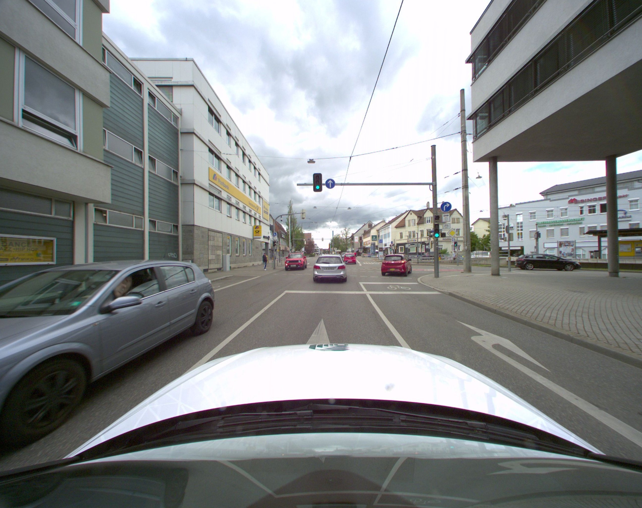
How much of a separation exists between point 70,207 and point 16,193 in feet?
4.71

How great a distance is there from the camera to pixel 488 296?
8.01 metres

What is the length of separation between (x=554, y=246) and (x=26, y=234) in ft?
191

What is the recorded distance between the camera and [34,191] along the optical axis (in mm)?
8043

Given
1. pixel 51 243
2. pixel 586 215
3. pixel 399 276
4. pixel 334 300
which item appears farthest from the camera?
pixel 586 215

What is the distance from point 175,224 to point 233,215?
834 cm

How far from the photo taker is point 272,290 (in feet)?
33.1

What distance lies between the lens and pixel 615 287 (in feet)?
31.9

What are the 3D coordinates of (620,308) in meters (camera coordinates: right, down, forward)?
(7.76, 1.44, 6.32)

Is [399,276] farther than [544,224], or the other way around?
[544,224]

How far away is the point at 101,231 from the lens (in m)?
10.7

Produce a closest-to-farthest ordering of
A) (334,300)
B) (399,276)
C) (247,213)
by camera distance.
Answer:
(334,300) → (399,276) → (247,213)

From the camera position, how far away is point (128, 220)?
526 inches

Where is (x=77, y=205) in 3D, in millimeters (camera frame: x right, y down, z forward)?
(-9969, -1870, 9671)

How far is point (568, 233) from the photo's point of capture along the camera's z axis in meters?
39.1

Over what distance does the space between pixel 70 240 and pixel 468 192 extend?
21902 mm

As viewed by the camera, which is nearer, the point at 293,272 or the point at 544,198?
the point at 293,272

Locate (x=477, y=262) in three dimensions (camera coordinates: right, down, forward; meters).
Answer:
(19.98, 1.32, 31.51)

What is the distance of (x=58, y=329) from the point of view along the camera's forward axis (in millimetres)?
2286

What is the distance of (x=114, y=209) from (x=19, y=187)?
4078mm

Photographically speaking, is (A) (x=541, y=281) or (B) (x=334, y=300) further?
(A) (x=541, y=281)

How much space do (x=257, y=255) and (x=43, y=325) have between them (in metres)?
31.7

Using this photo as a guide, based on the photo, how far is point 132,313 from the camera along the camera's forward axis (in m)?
3.00
